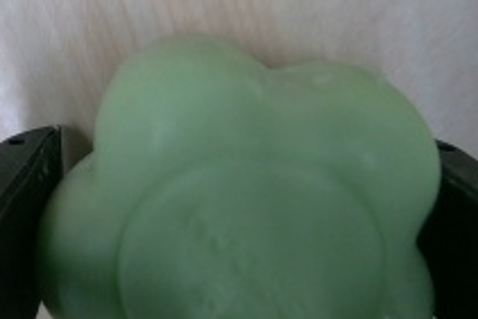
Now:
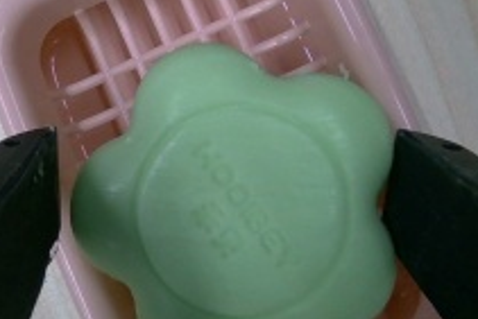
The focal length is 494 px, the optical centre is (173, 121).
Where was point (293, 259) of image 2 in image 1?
moved
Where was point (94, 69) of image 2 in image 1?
out of view
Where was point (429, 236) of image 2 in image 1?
on the gripper
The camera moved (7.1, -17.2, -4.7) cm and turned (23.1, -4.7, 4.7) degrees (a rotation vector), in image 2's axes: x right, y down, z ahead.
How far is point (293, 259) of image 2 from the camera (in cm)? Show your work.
Match in image 1: it moved, so can't triangulate
Depth ~ 8.9 cm
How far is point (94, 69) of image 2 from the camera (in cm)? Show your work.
Match in image 1: out of view, so can't triangulate
Depth ~ 13.6 cm
